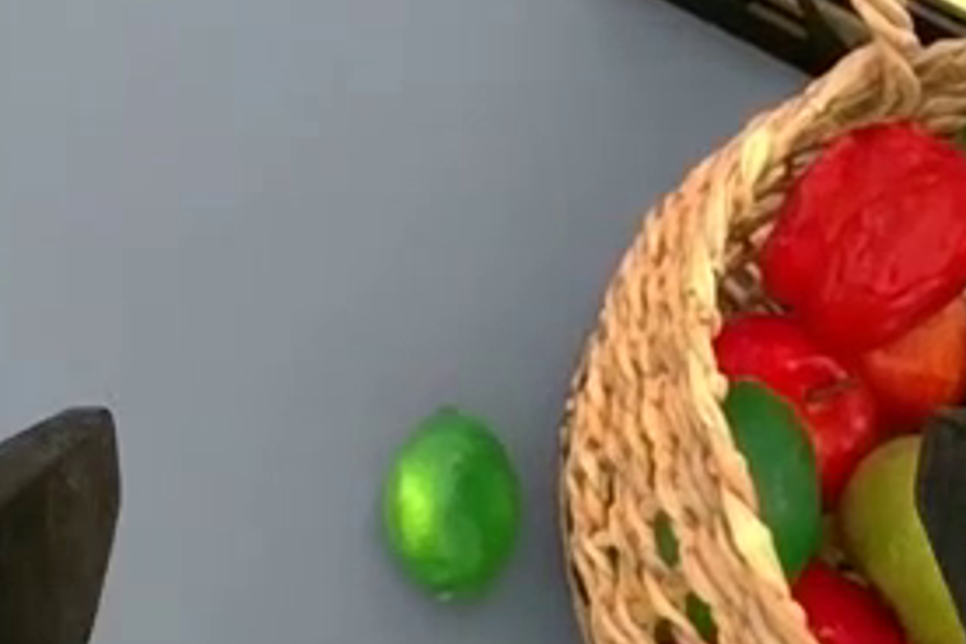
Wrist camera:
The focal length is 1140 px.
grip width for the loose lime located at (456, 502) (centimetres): 5.0
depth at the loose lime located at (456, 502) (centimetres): 40.5
